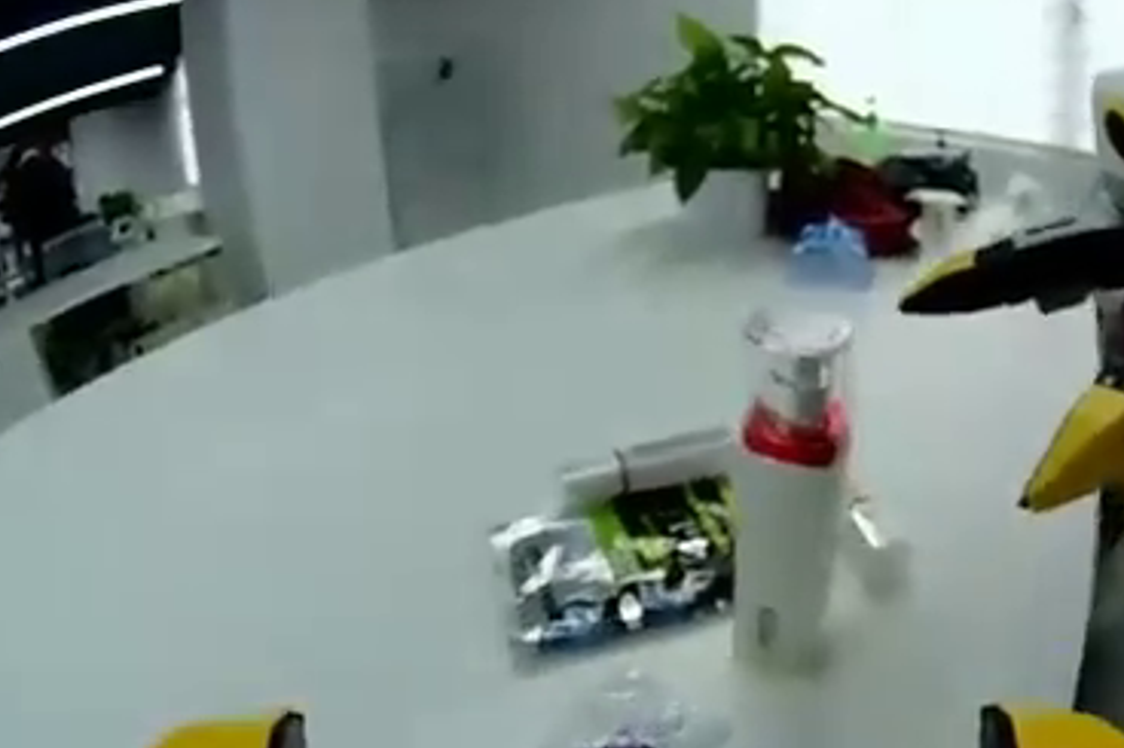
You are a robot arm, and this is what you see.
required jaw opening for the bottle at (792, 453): 0.044m.
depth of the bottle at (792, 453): 0.233m.
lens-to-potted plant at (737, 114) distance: 0.835m.
